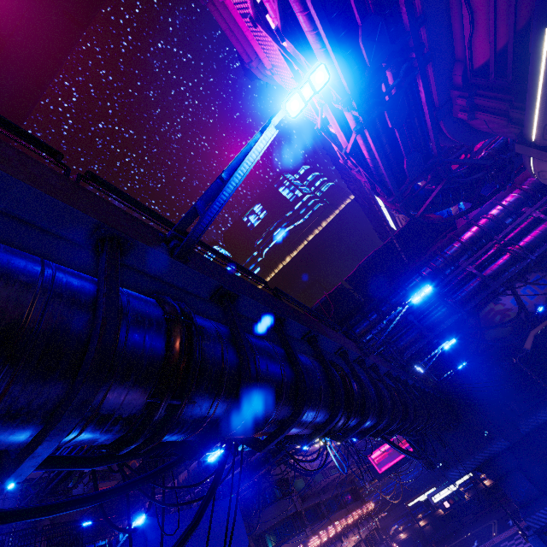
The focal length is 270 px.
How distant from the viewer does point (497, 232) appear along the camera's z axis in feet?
61.6

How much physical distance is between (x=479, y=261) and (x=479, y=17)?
51.3 feet

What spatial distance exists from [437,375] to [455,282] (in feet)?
46.0

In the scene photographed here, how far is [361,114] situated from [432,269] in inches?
595

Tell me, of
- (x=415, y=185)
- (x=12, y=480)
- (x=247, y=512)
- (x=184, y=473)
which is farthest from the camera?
(x=247, y=512)

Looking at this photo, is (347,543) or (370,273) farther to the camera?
(347,543)

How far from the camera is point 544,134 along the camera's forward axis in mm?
7242

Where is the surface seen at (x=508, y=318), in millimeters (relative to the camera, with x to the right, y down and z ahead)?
(23134, 4425, 26969)

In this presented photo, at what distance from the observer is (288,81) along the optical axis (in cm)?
1661

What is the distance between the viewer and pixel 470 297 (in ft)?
58.7

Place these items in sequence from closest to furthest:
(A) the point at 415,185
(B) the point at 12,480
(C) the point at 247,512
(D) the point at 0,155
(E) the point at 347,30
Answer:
(B) the point at 12,480
(D) the point at 0,155
(E) the point at 347,30
(A) the point at 415,185
(C) the point at 247,512

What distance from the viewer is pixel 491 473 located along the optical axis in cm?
2236

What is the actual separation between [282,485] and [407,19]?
37087 millimetres

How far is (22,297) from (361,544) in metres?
45.1

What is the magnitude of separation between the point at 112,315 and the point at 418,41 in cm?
1048

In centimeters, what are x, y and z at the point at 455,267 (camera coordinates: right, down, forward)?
(1279, -39, 1917)

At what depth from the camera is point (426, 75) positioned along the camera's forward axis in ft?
28.3

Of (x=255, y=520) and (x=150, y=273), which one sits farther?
(x=255, y=520)

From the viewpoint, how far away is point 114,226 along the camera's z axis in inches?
129

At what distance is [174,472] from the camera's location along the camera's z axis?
2586 cm

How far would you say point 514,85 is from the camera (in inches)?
322

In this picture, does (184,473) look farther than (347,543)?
No

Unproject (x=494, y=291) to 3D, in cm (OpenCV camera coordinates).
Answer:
(1472, 122, 1822)
